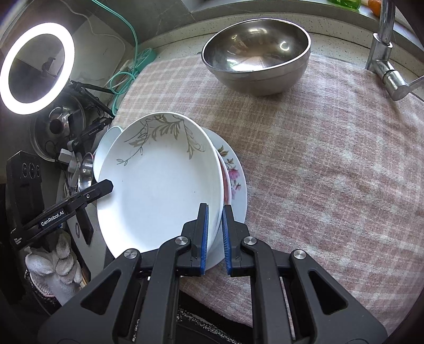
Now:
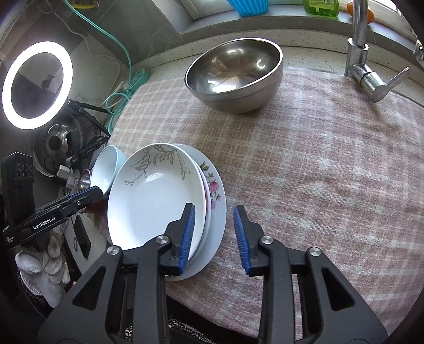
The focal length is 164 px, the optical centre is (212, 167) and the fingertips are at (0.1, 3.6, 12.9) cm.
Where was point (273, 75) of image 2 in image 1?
[301, 60]
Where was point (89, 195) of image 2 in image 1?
[98, 187]
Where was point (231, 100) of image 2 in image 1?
[253, 81]
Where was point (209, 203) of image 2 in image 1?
[230, 192]
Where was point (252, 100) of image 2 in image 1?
[275, 83]
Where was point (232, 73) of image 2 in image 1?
[252, 52]
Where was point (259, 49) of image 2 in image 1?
[284, 30]
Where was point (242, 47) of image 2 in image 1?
[265, 27]
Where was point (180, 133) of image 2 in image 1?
[193, 113]
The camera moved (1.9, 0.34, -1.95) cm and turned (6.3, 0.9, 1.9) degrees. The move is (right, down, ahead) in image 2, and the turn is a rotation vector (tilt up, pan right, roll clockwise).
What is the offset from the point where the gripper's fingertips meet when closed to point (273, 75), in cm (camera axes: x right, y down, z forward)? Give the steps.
In image 1: (301, 60)
Lens distortion: too large to triangulate
Depth by eye ≈ 15.8 cm
Right of the camera ≈ 7.1 cm
Down from the camera ≈ -10.6 cm
From the fingertips = (right, down, depth) − fingertips = (7.1, -10.6, 15.8) − (0.1, 3.6, 12.9) = (7.0, -14.2, 2.9) cm
Between the fingers? no
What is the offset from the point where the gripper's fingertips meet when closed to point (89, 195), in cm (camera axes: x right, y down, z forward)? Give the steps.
In image 1: (98, 187)
Lens distortion: too large to triangulate
Depth by eye ≈ 17.0 cm
Right of the camera ≈ -16.2 cm
Down from the camera ≈ 3.7 cm
From the fingertips = (right, down, depth) − fingertips = (-16.2, 3.7, 17.0) − (0.1, 3.6, 12.9) = (-16.3, 0.1, 4.1) cm
Between the fingers? no
